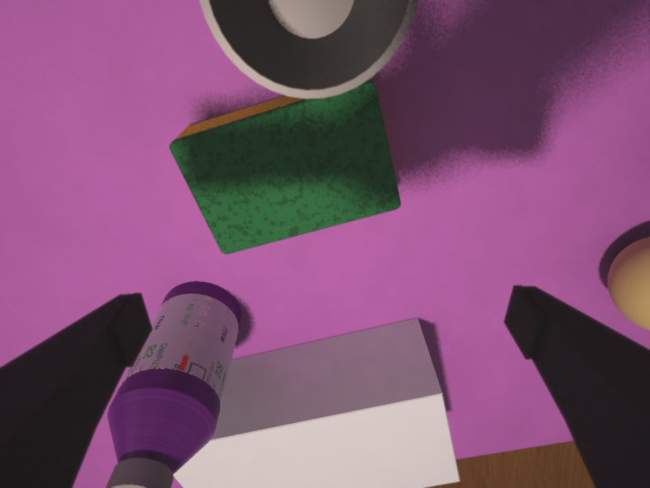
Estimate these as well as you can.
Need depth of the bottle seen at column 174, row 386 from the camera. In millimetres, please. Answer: 221
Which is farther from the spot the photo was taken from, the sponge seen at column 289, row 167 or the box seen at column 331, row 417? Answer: box
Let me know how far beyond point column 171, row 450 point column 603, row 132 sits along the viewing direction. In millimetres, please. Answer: 40
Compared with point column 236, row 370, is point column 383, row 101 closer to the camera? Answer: Yes
